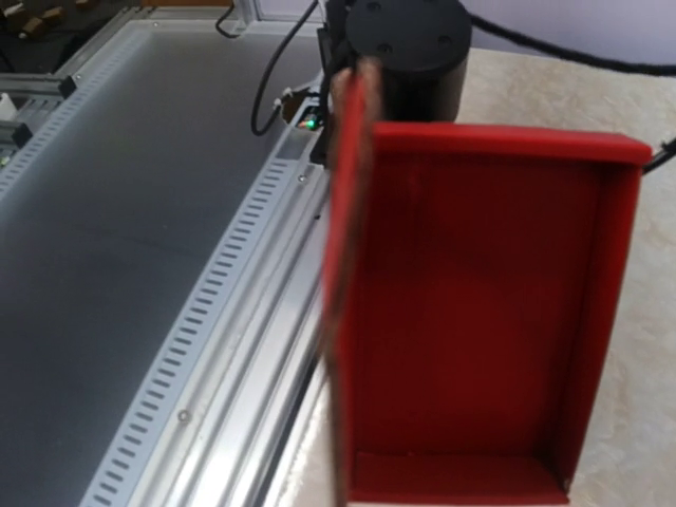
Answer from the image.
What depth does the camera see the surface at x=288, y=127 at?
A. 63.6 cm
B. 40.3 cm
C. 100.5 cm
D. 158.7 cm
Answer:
A
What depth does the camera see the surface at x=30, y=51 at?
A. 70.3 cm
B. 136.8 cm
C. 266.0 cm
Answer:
C
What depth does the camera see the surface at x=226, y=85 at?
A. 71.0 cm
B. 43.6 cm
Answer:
A
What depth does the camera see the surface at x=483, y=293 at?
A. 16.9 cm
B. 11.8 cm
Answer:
A
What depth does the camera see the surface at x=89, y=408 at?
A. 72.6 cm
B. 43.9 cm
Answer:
B
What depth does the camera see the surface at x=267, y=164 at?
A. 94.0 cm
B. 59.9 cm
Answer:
B
